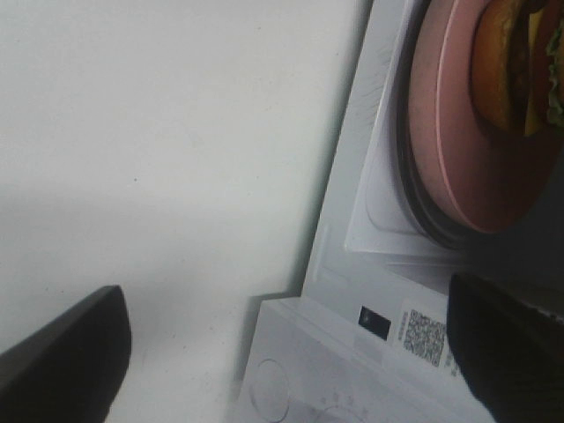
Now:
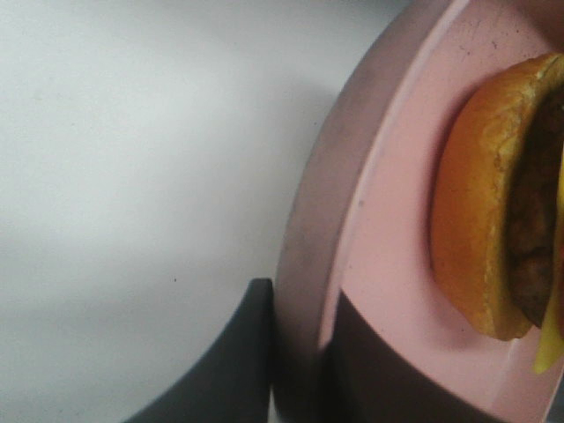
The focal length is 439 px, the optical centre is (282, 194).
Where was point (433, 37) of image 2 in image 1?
out of view
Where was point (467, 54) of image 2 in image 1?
out of view
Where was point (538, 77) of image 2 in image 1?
out of view
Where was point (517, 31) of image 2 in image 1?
out of view
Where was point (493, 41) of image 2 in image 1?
out of view
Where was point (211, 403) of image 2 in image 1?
on the gripper
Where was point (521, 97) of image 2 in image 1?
out of view
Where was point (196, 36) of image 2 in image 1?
out of view
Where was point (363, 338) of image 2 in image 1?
on the gripper
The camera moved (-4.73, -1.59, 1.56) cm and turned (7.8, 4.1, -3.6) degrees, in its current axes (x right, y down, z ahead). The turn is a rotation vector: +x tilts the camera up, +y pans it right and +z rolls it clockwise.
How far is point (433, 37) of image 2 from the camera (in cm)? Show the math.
In image 1: out of view, so can't triangulate
Depth by eye ≈ 8.7 cm
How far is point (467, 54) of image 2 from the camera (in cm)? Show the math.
In image 1: out of view, so can't triangulate
Depth by eye ≈ 13.7 cm
